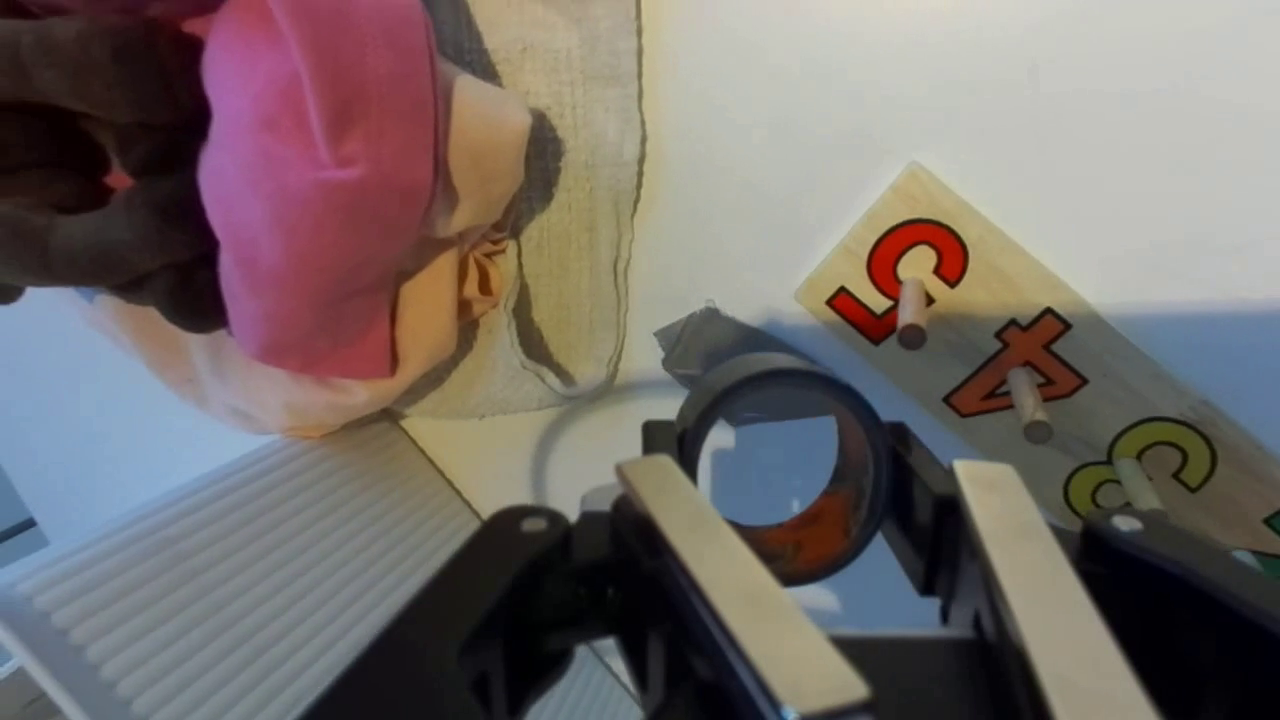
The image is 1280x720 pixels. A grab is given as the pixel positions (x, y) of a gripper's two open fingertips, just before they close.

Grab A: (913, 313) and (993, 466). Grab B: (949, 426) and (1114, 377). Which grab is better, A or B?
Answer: B

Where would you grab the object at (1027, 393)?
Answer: [[976, 415], [1082, 387]]

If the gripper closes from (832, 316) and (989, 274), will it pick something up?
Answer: Yes

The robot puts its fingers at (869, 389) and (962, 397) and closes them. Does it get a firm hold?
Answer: No

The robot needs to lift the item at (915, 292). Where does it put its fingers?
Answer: [[861, 329], [968, 304]]

